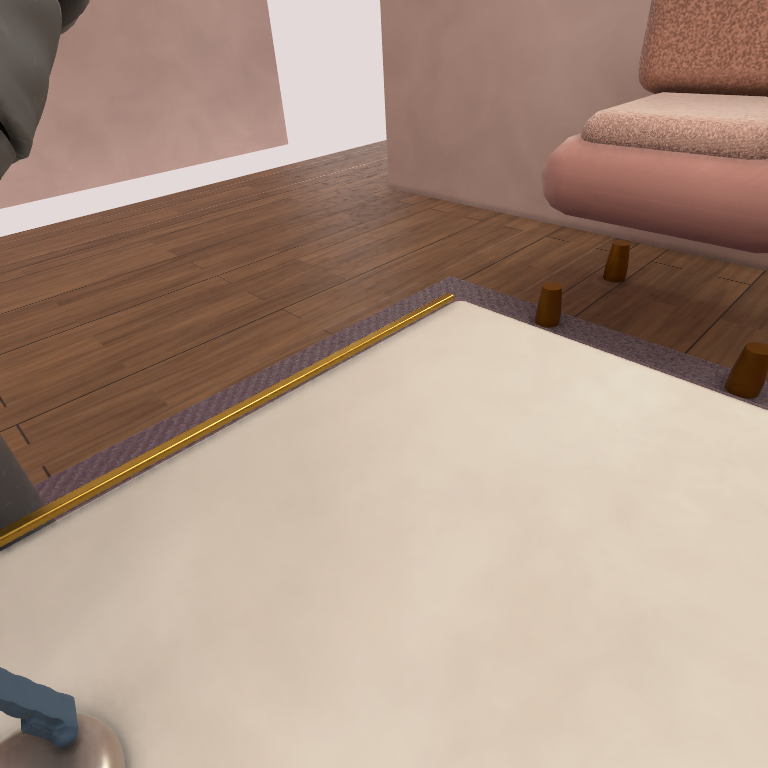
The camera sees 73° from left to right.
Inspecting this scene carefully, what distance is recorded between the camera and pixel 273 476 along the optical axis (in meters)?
0.59

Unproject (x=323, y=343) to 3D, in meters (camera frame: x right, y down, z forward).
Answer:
(-0.197, -0.132, 1.684)

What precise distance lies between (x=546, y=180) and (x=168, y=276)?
160.5cm

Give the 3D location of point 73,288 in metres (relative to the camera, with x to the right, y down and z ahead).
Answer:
(-1.316, -0.405, 2.192)

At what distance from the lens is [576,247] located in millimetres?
2262

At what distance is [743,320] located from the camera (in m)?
1.68

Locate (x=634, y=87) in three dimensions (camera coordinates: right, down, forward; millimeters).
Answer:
(978, -1158, 2020)

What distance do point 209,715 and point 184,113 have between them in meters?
4.35

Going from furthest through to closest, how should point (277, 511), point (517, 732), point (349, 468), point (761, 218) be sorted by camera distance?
point (761, 218) > point (349, 468) > point (277, 511) > point (517, 732)

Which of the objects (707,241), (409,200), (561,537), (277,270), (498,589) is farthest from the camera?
(409,200)

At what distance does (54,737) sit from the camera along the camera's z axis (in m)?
0.35

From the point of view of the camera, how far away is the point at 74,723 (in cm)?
35.5

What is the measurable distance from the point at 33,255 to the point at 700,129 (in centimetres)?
281.2

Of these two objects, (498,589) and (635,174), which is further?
(635,174)

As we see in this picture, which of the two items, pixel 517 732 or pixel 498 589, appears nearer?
pixel 517 732

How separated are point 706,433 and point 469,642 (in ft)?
1.28

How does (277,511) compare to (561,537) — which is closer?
(561,537)

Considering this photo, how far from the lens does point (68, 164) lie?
3.46m

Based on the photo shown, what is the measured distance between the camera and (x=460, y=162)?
2.75 m

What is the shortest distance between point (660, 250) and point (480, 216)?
2.888ft

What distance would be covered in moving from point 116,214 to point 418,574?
3.26 meters

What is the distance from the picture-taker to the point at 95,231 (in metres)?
2.81

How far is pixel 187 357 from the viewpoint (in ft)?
5.52
